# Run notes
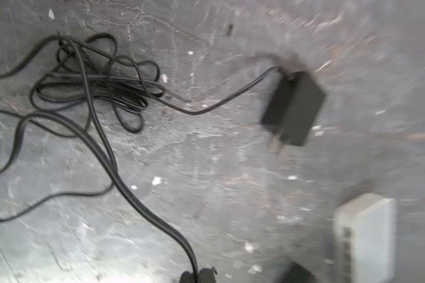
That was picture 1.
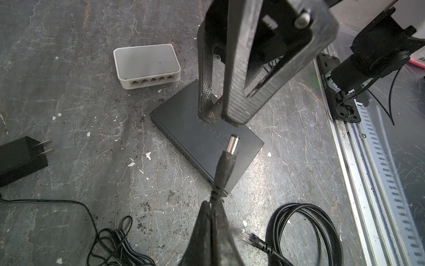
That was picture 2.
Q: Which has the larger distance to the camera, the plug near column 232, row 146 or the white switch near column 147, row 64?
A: The white switch
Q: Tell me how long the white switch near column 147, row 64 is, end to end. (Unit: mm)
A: 104 mm
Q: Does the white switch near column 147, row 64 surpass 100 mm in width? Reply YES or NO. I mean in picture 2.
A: NO
